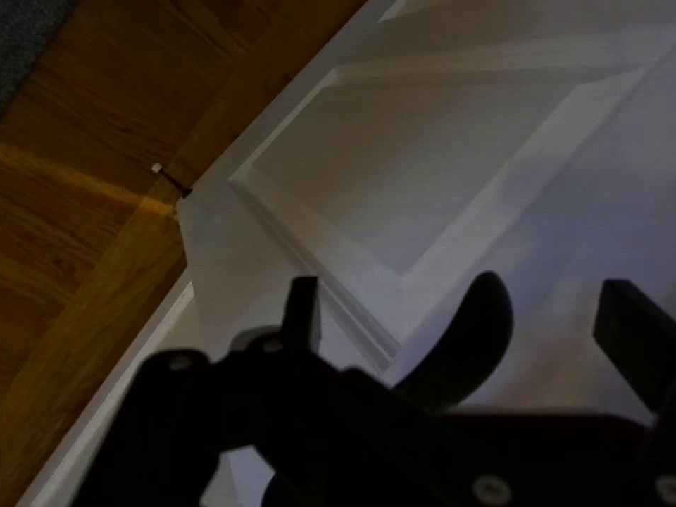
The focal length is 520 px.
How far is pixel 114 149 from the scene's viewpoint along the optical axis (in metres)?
0.98

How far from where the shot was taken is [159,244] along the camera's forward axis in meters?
1.05

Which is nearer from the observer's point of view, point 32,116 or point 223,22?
point 32,116

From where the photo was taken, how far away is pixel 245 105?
3.384ft

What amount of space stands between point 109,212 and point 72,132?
0.15m

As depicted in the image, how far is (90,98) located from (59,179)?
0.16 m

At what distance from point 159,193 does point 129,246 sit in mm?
119

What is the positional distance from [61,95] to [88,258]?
297 mm

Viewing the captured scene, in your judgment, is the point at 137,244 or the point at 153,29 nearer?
the point at 153,29

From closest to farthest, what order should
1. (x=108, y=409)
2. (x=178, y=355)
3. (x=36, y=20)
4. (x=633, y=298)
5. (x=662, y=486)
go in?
(x=662, y=486) < (x=178, y=355) < (x=633, y=298) < (x=36, y=20) < (x=108, y=409)

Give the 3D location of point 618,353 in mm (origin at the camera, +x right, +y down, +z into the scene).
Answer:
(80, 29, 143)

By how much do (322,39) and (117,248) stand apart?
0.58 meters

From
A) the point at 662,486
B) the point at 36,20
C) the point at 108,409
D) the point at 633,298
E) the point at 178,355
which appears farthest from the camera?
the point at 108,409

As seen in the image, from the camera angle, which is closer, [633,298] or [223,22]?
[633,298]

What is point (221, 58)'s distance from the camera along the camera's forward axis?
3.262 feet

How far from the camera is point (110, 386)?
3.408ft

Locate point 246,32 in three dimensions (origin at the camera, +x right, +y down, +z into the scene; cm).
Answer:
(-17.2, -42.1, 99.7)

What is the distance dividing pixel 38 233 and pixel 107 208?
0.12m

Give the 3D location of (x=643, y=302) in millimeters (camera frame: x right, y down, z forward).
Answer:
(82, 13, 135)

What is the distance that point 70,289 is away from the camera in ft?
3.34

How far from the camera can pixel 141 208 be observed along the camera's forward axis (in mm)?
1021

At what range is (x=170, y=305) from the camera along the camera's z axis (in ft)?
3.35

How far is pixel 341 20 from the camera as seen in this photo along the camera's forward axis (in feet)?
3.43
